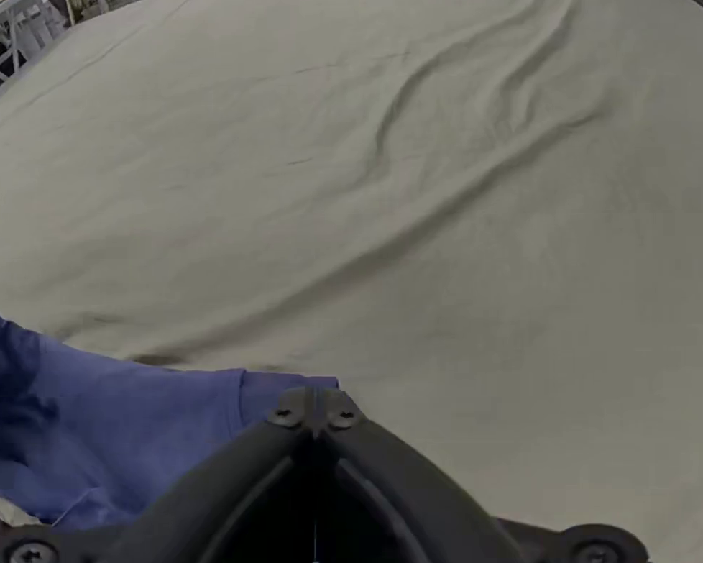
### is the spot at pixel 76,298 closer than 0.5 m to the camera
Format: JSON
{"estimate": true}

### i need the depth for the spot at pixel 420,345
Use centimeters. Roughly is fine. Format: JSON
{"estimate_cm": 27}

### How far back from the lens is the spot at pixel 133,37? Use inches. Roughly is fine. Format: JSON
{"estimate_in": 31}

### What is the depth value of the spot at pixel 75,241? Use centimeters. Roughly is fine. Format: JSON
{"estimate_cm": 38}

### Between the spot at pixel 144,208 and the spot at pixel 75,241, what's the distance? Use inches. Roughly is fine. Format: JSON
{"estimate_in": 4}

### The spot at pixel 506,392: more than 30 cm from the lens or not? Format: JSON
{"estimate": false}

